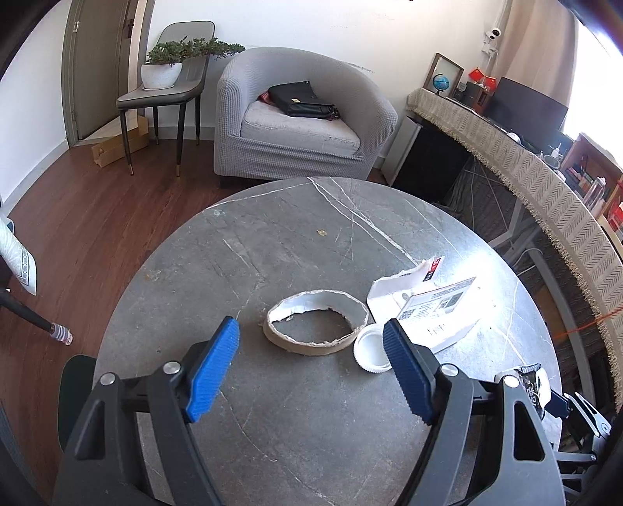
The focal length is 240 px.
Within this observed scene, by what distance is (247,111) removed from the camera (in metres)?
0.820

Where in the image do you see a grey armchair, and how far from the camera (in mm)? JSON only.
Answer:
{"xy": [304, 125], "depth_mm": 837}

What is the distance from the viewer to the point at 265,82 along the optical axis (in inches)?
37.50

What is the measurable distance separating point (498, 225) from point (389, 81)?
3.594 feet

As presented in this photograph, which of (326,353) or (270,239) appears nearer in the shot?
(326,353)

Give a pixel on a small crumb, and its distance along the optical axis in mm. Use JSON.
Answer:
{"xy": [322, 232], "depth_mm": 205}

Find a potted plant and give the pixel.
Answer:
[164, 70]

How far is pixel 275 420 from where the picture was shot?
0.103 m

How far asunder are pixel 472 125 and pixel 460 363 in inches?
45.06

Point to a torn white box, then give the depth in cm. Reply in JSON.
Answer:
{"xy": [428, 311], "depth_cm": 14.6}

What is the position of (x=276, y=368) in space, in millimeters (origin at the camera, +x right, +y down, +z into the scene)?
(-18, 61, 123)

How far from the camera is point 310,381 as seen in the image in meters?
0.122

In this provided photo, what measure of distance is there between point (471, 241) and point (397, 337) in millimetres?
269

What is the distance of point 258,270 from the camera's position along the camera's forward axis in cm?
16.3

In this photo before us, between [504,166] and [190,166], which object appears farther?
[190,166]

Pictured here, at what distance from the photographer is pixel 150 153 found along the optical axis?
1.123 m

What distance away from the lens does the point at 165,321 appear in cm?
12.1

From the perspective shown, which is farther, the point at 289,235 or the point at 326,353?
the point at 289,235

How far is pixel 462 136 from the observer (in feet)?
2.844

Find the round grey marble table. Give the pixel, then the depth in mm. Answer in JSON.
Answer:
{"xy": [273, 241], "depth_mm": 184}

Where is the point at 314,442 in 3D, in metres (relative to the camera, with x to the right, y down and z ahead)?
(0.002, 0.097, 0.099)

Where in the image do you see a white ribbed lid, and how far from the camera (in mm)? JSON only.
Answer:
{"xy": [370, 348], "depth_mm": 139}

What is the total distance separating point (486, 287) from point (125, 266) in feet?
3.117
